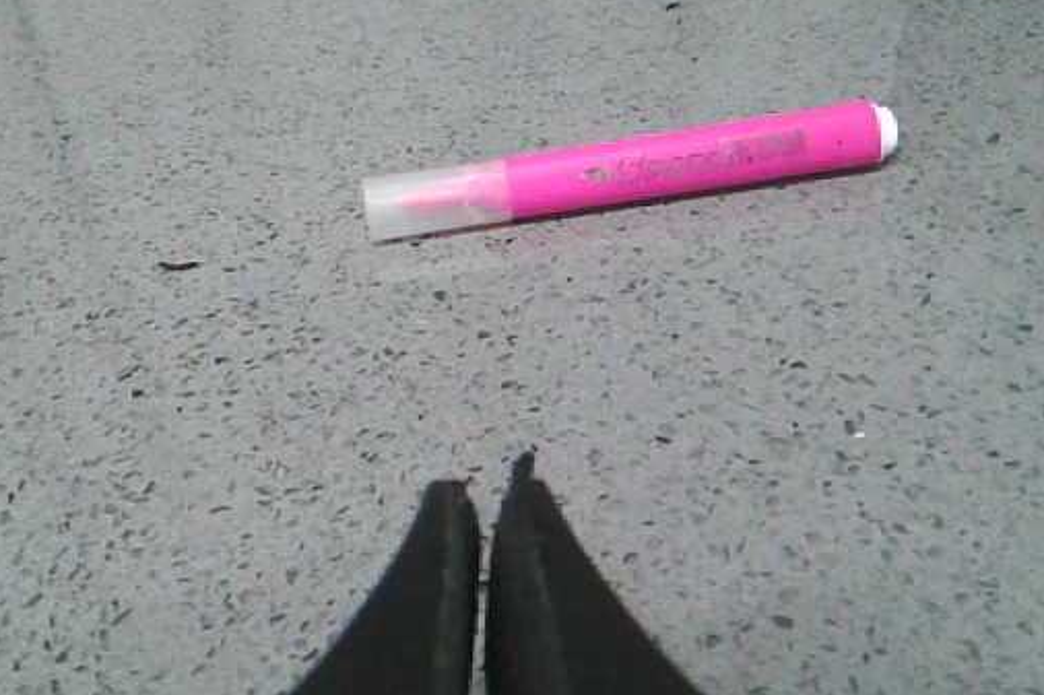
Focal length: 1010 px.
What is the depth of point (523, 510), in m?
0.10
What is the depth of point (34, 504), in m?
0.19
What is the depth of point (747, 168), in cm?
24.8
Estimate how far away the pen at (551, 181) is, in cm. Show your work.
Real span: about 13.0 cm
Endpoints: (365, 211), (895, 128)
Span in the image = sqrt((895 - 365)^2 + (211 - 128)^2) = 536 px
Depth = focal length * real span / span in the image = 1010 * 13.0 / 536 = 24.5 cm
